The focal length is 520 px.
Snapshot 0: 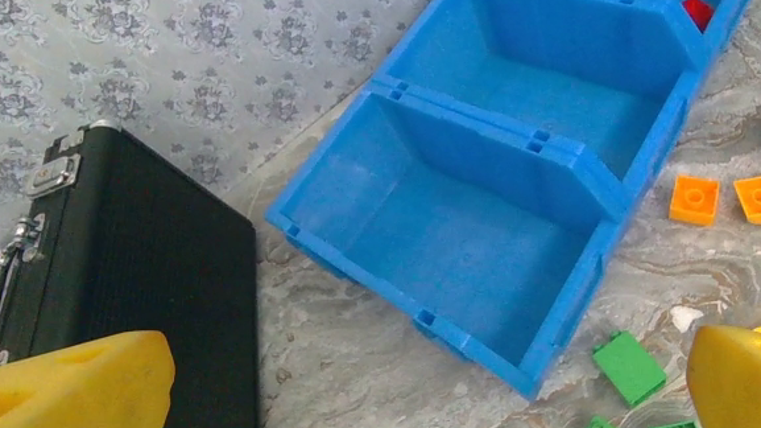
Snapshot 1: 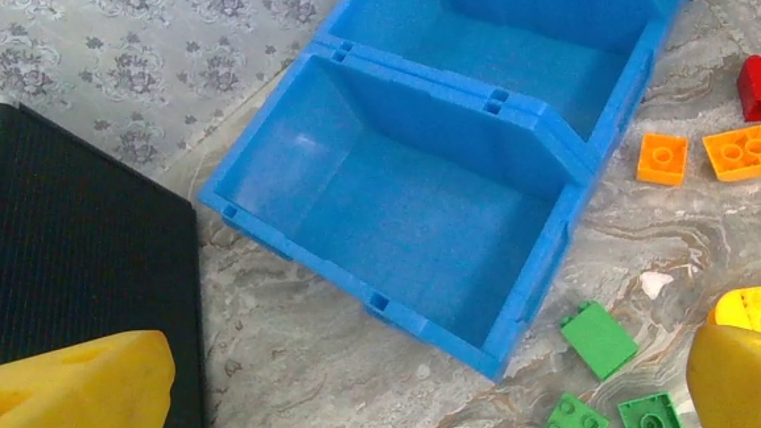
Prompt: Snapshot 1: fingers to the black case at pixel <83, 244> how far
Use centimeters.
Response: 35.2 cm.

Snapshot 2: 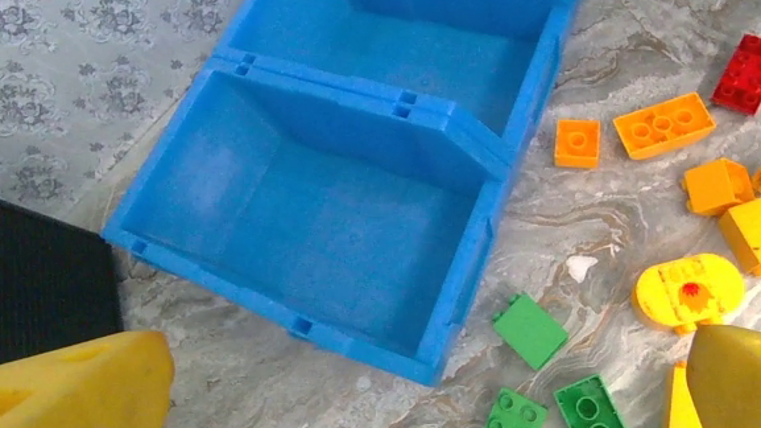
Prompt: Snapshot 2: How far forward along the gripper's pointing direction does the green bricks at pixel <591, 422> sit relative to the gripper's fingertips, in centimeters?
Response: 15.2 cm.

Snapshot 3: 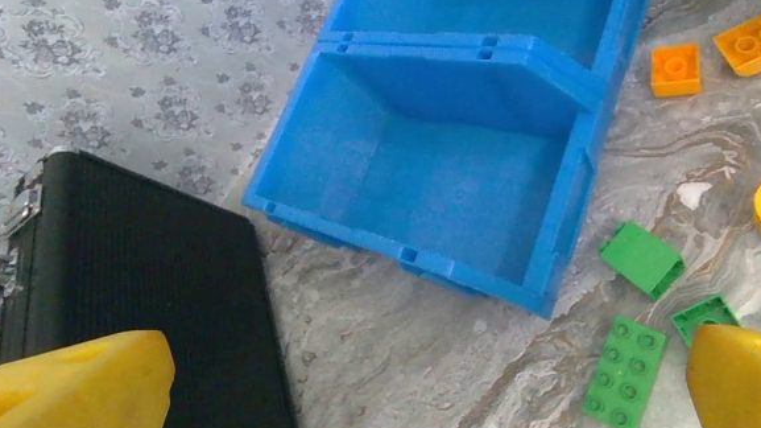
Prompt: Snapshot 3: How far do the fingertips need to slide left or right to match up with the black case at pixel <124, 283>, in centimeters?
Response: Left: 21.3 cm.

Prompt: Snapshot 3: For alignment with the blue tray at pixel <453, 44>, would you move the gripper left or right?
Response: Right.

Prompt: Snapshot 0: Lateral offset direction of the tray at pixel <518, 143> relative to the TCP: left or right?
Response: Right.

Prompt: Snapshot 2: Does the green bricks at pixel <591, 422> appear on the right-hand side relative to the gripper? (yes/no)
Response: Yes.

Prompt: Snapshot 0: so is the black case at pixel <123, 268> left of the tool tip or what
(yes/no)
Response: Yes.

